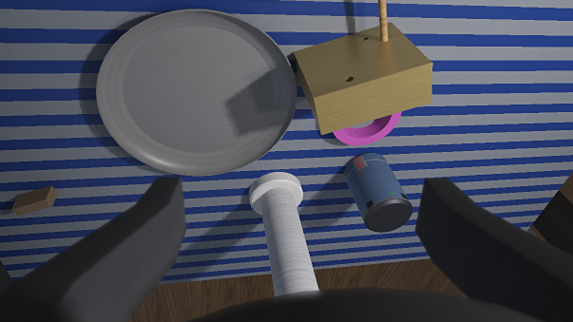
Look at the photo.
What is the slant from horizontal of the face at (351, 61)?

90 deg.

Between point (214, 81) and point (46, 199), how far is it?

0.300 meters.

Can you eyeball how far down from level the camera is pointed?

46 deg.

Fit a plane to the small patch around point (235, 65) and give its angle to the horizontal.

0 deg.

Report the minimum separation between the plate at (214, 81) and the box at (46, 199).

0.145 meters.

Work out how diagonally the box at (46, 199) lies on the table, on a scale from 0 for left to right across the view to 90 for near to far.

12 deg.

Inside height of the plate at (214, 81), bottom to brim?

0.022 meters.

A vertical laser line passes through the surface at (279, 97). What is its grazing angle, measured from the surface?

65 deg.

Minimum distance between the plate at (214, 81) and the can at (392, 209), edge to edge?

0.144 meters.

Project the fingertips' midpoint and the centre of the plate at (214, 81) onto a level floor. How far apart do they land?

0.189 meters.

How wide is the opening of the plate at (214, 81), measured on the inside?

0.248 meters.

